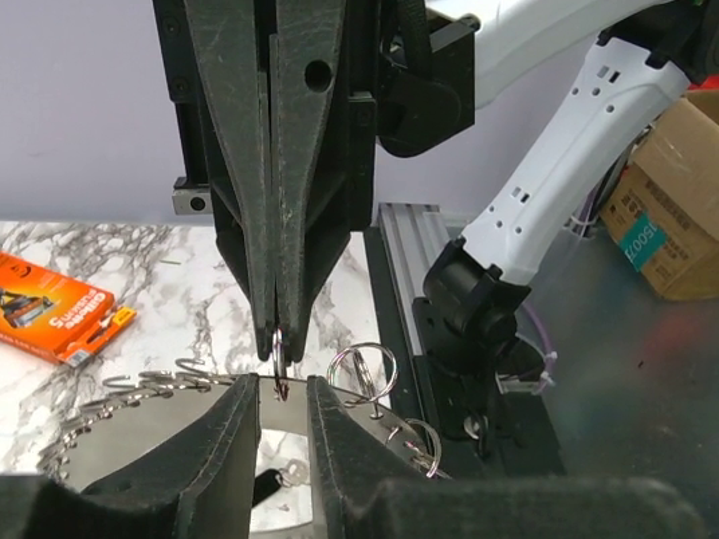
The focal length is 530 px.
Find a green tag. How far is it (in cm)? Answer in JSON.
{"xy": [641, 242], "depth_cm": 69.4}
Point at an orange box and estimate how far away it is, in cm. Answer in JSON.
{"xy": [42, 311], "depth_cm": 58.0}
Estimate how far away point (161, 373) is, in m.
0.542
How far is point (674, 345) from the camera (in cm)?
62.4
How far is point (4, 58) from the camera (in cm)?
62.5
